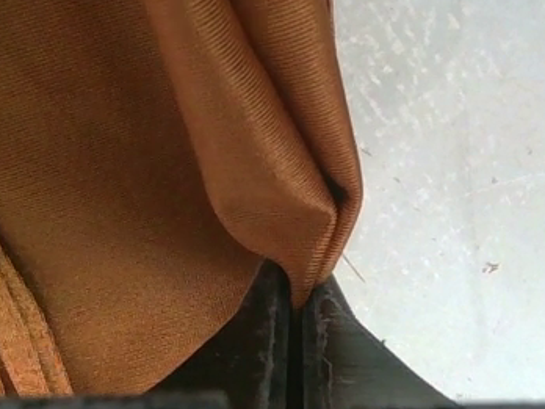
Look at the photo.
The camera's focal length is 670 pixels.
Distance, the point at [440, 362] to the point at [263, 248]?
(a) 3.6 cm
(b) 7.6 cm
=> (b)
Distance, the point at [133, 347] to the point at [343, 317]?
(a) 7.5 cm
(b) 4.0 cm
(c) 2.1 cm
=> (a)
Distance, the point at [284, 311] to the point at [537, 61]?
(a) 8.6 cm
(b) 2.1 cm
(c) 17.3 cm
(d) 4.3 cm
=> (a)
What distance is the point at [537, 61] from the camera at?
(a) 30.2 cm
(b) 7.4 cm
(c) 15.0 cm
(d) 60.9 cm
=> (c)
